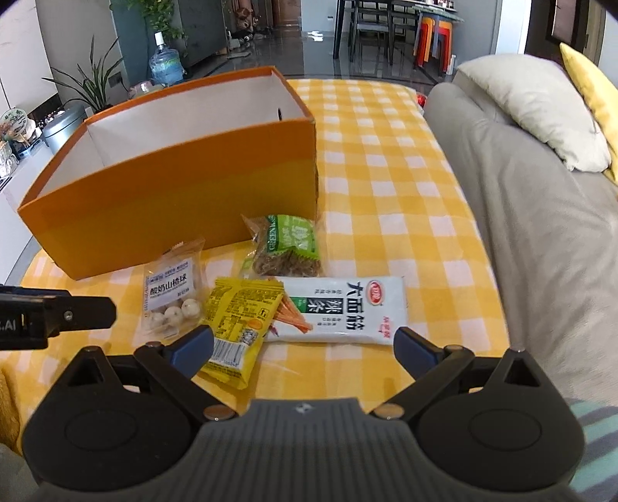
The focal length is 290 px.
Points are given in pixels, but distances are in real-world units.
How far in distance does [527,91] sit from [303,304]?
0.671 meters

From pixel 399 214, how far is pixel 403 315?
0.127 meters

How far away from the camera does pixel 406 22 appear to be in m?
2.276

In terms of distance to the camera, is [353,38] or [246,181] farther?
[353,38]

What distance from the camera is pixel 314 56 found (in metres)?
2.429

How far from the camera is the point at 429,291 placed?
0.771 feet

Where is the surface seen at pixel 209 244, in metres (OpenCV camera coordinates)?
(-0.094, -0.017, 0.273)

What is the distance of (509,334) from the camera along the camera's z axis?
14.01 inches

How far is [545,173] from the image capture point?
1.221ft

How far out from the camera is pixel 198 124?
14.42 inches

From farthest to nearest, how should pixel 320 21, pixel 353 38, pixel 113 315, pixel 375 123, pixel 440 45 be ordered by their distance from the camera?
pixel 320 21 > pixel 353 38 > pixel 440 45 > pixel 375 123 > pixel 113 315

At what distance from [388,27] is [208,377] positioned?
3.056m

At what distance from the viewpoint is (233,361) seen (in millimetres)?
181

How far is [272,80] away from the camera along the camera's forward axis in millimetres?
343

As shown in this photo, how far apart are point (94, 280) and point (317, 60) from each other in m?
2.864

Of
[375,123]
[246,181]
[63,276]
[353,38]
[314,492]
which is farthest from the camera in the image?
[353,38]

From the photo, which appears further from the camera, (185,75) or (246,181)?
(185,75)

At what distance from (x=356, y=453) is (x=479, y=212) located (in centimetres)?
57.8

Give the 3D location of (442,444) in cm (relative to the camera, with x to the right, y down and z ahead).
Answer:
(2.7, 3.6, 4.4)

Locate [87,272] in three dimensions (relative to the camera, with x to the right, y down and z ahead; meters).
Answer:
(-0.239, 0.012, 0.253)

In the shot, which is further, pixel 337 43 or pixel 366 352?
pixel 337 43

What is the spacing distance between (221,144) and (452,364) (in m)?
0.202

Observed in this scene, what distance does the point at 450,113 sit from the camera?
62.9 cm
